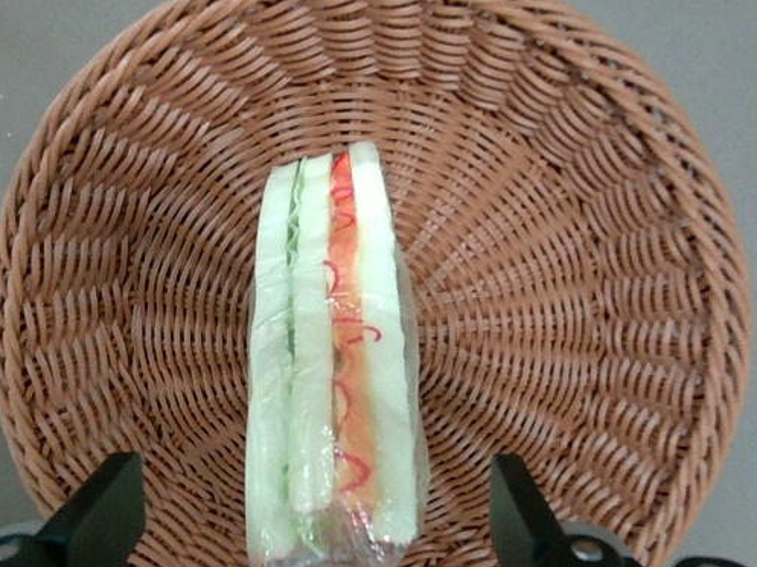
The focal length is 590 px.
The gripper is lined up with the sandwich at pixel (332, 387) once it moves 3 mm to the right and 16 mm up.
Ignoring sideways offset, the basket at pixel (559, 282) is ahead of the fingertips along the tool axis by 101 mm.
Before approaching the basket at pixel (559, 282), the arm must first move 98 mm to the right and 32 mm up.
The fingertips would draw even with the sandwich at pixel (332, 387) after a forward move of 14 mm.
